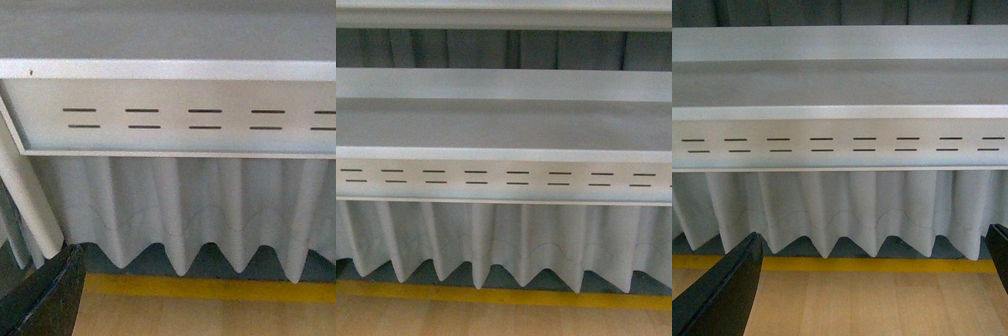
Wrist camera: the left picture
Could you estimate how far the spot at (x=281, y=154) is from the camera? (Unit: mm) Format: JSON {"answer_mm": 594}
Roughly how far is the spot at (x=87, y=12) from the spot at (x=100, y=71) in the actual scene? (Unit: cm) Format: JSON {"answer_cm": 18.2}
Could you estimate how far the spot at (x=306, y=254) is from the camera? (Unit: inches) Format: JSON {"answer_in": 29.9}
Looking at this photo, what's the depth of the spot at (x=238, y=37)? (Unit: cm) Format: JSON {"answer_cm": 40.0}
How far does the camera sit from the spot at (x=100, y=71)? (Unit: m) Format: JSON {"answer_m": 0.356}
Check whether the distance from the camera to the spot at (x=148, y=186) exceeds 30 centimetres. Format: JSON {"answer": true}
